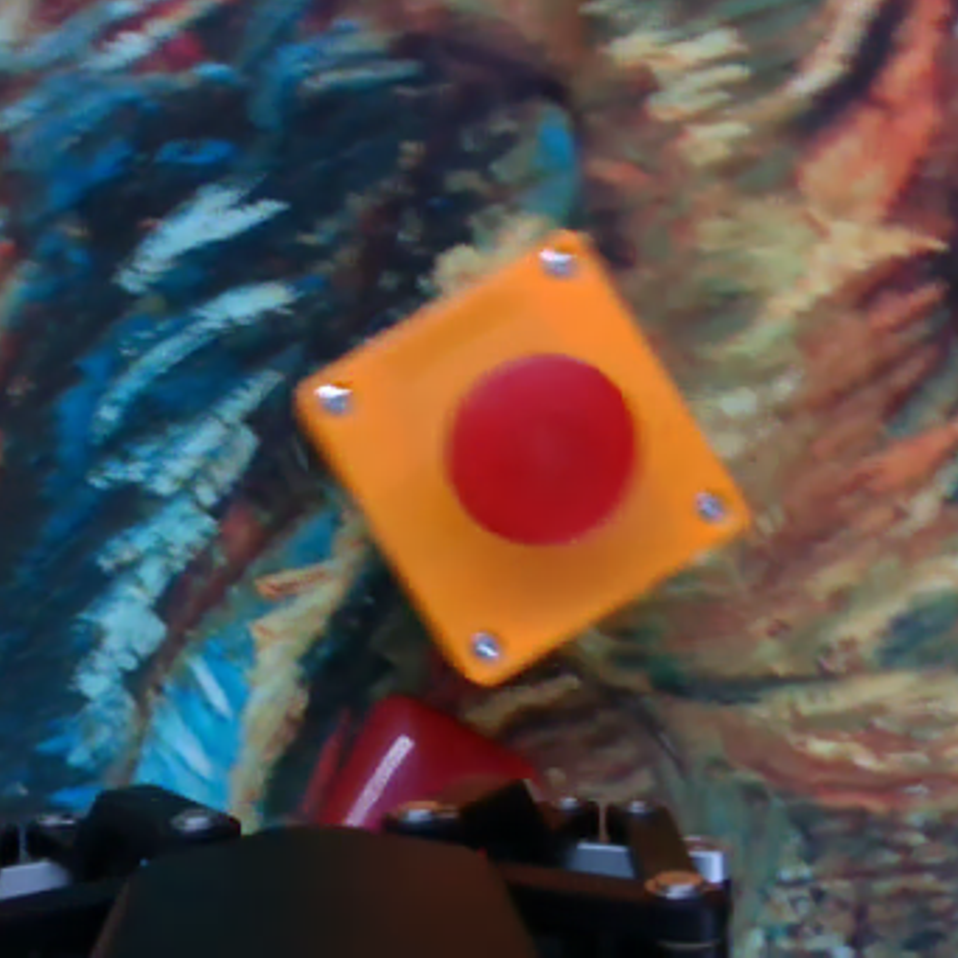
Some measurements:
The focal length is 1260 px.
<question>I need the width of the orange box.
(A) 43 mm
(B) 73 mm</question>
<answer>B</answer>
